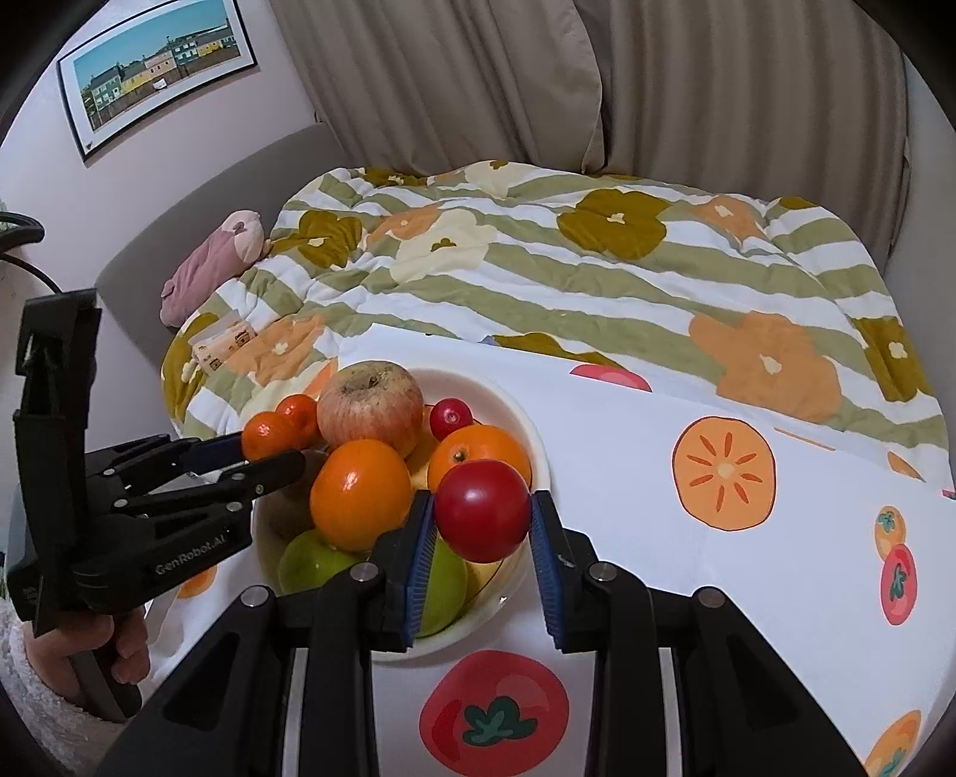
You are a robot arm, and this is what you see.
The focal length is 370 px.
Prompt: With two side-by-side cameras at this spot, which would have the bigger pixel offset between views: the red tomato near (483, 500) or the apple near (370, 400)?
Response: The red tomato.

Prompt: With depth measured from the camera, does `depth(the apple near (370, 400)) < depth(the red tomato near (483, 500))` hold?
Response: No.

